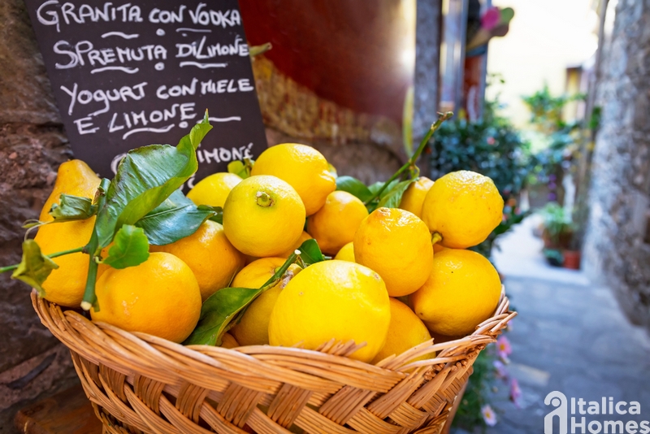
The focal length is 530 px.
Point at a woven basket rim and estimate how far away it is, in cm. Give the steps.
Pixel: (262, 350)
Edge pixels: (44, 324), (492, 340)
Size in pixels = √((492 − 44)² + (340 − 324)²) = 448 px
Actual size ≈ 27.6 cm
Depth = focal length × actual size ÷ size in pixels = 530 × 27.6 ÷ 448 = 32.7 cm
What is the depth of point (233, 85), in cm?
58.7
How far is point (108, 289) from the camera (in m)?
0.339
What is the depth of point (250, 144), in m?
0.603
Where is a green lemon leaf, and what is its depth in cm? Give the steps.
Pixel: (148, 180)
Edge pixels: (97, 229), (208, 122)
Size in pixels = √((208 − 97)² + (229 − 122)²) = 154 px
Actual size ≈ 10.8 cm
Depth = focal length × actual size ÷ size in pixels = 530 × 10.8 ÷ 154 = 37.2 cm
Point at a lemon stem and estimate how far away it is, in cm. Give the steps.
Pixel: (414, 155)
Edge pixels: (367, 204), (450, 111)
Size in pixels = √((450 − 367)² + (204 − 111)²) = 125 px
Actual size ≈ 11.0 cm
Depth = focal length × actual size ÷ size in pixels = 530 × 11.0 ÷ 125 = 46.6 cm
